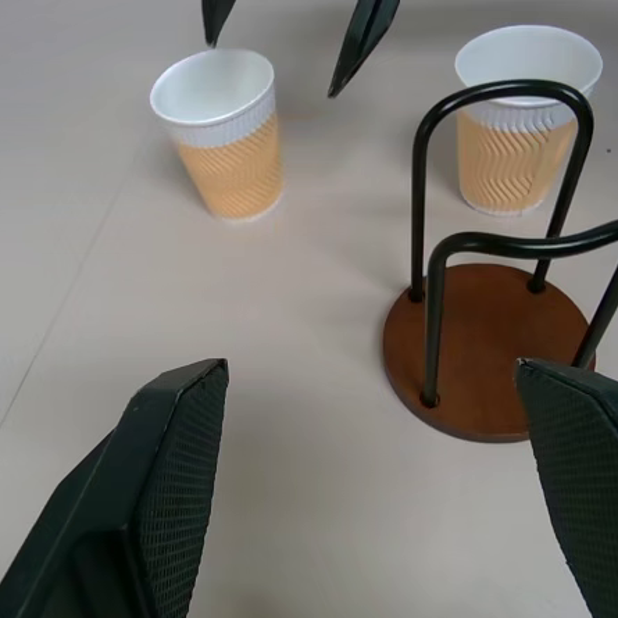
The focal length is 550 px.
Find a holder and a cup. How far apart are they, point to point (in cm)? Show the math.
Holder: at (500, 315), depth ≈ 28.7 cm
Cup: at (214, 97), depth ≈ 33.8 cm
Gap across the image ≈ 21.0 cm
Depth gap = 33.8 - 28.7 = 5.1 cm
Distance = √(gap across the image² + depth gap²) = √(21.0² + 5.1²) = 21.6 cm
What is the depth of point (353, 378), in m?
0.286
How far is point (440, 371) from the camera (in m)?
0.274
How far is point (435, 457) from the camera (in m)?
0.256
